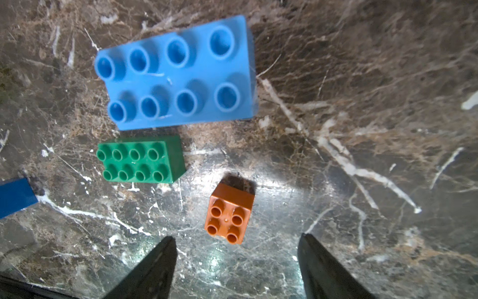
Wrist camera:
- sideways offset of the orange brick @ (229, 216) from fingertips: Left: 7 mm
- fingertip approach distance the orange brick @ (229, 216): 29 mm
